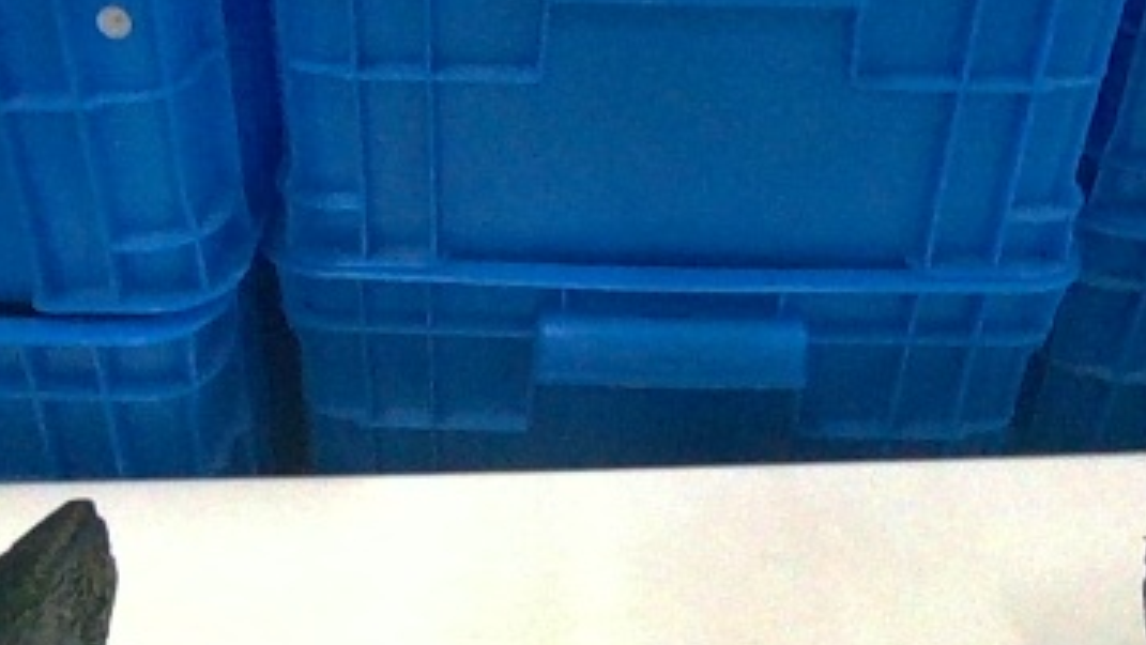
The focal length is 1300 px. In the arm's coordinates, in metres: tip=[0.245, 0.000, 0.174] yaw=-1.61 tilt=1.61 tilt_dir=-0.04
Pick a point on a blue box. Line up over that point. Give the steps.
Blue box: pixel (694, 49)
Going straight down, the gripper lands: below the picture
Error right in the picture ≈ 0.049 m
Error up in the picture ≈ 0.341 m
Picture right, in the arm's axes = (cos(yaw), sin(yaw)) = (cos(-1.61), sin(-1.61)) = (-0.039, -0.999)
Picture up, in the arm's axes = (-sin(yaw), cos(yaw)) = (0.999, -0.039)
Move = error right * picture right + error up * picture up = 0.049 * (-0.039, -0.999) + 0.341 * (0.999, -0.039) = (0.339, -0.062) m
Target = tip + move = (0.245, 0.000) + (0.339, -0.062) = (0.584, -0.062) m
Length of the move = sqrt(0.339^2 + (-0.062)^2) = 0.345 m
Lined up before moving (within 0.02 m)? 0.345 >= 0.02, so no
